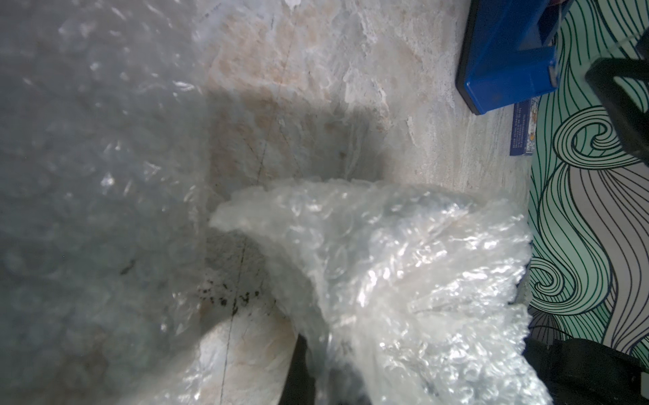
- camera-to-point 505,157 distance (centimeters): 36.2
- closer: point 509,219 or point 86,271: point 86,271
- point 233,269 camera range (centimeters): 10.4
- farther target (point 325,141, point 570,127): point 570,127
- measured depth of point 136,357 (centimeters): 8.5
- estimated 3D distance, point 570,127 to point 509,219 (centimeters): 60.2
- distance between point 325,141 and point 505,157 (centimeters): 37.4
